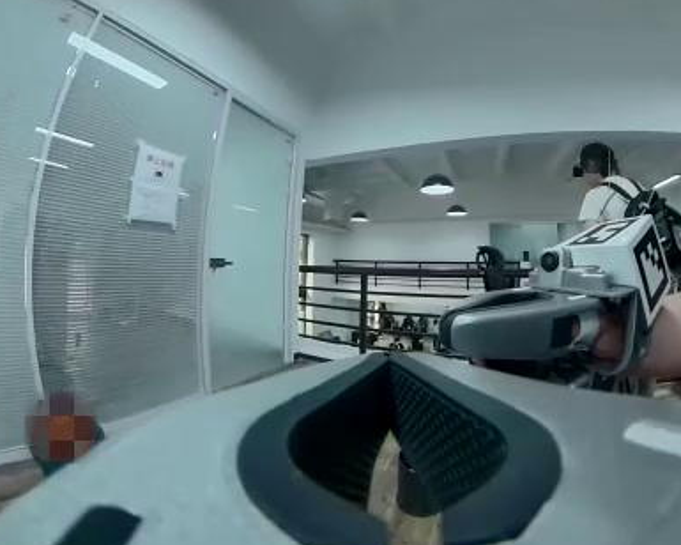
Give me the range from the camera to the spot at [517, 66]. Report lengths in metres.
1.57m
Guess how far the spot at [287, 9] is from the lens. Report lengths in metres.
1.82m
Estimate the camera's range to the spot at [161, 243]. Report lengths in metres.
1.54m
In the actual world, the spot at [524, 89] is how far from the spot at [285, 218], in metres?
2.51m
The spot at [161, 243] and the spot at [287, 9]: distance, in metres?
2.38m
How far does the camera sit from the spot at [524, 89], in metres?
1.57m
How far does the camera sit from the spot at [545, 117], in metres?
1.52m
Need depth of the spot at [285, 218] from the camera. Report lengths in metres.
2.57m
